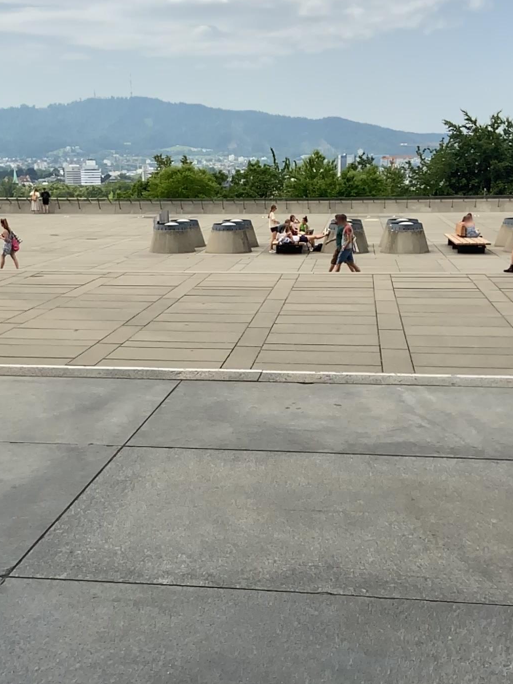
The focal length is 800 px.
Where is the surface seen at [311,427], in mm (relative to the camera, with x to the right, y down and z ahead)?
(300, 469, 4371)

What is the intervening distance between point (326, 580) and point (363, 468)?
1.11 meters

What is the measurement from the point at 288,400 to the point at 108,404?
1091mm

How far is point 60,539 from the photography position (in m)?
2.98

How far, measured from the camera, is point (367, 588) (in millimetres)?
2631

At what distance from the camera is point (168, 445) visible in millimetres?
4060

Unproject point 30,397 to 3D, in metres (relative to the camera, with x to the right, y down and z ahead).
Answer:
(-1.38, 0.34, 4.87)

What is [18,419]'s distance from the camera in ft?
14.5

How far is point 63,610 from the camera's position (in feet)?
8.18

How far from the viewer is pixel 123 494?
343cm

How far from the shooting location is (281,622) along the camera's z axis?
7.96ft

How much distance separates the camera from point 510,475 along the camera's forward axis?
364 centimetres

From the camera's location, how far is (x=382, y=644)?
7.57 ft

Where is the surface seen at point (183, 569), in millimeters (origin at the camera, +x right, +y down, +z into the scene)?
(-253, 794, 2764)
